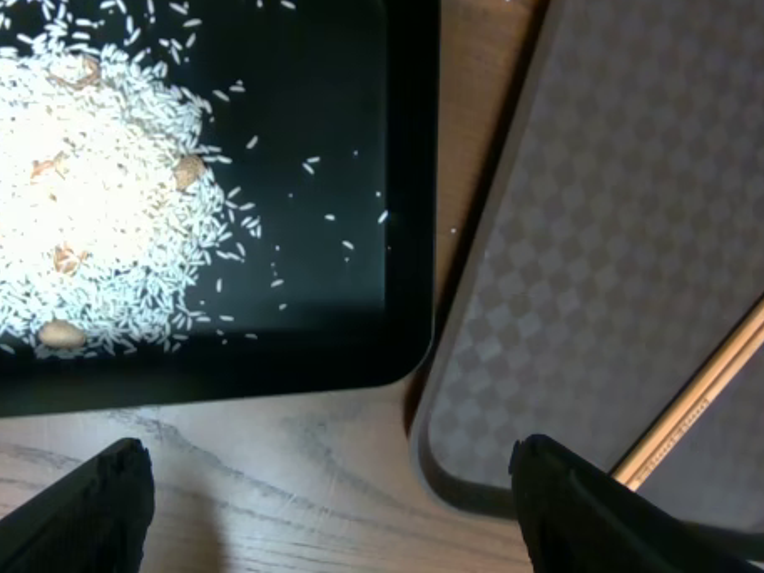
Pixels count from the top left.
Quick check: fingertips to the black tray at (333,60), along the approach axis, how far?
Around 0.191 m to go.
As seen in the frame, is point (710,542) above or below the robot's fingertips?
Point (710,542) appears below the robot's fingertips in the frame.
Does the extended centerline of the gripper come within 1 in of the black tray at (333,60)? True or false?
false
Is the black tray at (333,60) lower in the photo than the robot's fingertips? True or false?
False.
